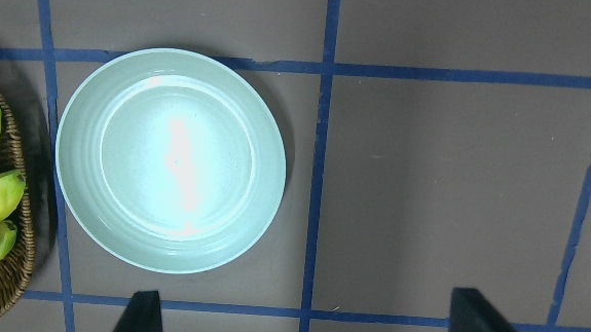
My fingers vs the plate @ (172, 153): how far apart, left to right? Answer in centimeters. Leave out the unit. Positive means right.
-10.3
If the hand keeps moving straight where it points, how far until the fingertips are level with the plate? Answer in centimeters. Leave out the unit.
26.8
